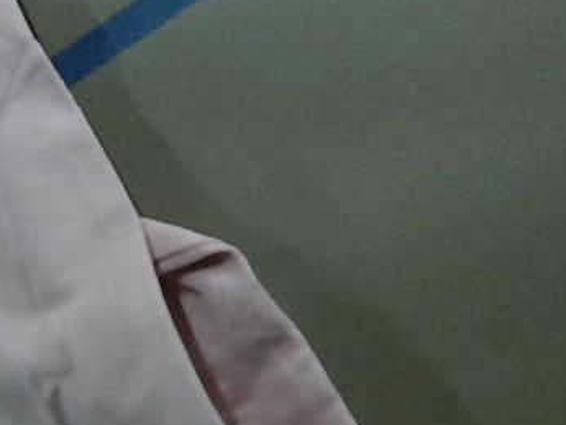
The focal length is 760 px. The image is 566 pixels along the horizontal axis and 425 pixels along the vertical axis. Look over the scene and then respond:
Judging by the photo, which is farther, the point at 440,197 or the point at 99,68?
the point at 99,68

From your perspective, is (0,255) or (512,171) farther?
(0,255)

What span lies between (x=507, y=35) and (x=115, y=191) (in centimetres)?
9.9

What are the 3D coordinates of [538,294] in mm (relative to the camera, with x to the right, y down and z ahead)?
(54, 17, 161)

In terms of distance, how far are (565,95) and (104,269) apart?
113mm

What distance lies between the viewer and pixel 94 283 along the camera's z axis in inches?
7.26

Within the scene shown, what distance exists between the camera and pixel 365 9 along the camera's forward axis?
17.5 cm

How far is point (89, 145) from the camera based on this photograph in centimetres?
18.7

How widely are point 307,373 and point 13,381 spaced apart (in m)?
0.073

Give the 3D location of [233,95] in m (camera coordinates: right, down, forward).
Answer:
(-0.012, -0.028, 0.181)

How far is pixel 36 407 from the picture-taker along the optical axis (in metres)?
0.185

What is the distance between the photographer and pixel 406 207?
16.9 centimetres

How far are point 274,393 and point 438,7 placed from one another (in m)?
0.095

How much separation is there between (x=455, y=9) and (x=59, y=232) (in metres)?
0.109

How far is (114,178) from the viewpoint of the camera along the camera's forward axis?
0.185 m

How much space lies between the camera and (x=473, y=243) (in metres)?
0.165

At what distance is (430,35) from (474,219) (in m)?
0.043

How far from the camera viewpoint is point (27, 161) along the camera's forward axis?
7.47 inches

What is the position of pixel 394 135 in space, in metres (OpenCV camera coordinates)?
(0.025, -0.017, 0.171)

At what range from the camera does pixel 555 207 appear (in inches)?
6.36
